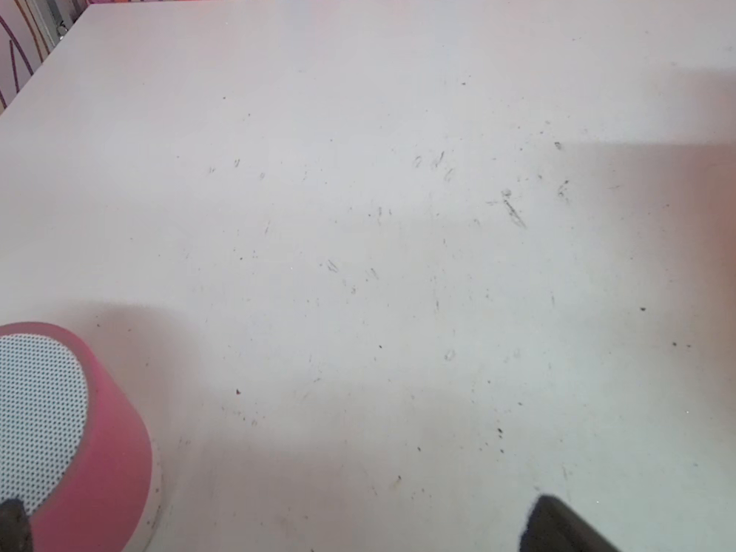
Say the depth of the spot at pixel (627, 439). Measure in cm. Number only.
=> 18.3
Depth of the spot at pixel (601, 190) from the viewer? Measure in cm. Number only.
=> 25.1
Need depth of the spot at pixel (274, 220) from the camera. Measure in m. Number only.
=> 0.234
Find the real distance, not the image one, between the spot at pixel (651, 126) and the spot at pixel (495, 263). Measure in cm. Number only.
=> 12.2
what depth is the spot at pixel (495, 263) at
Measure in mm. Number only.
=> 224
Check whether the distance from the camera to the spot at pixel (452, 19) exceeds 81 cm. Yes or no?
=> no
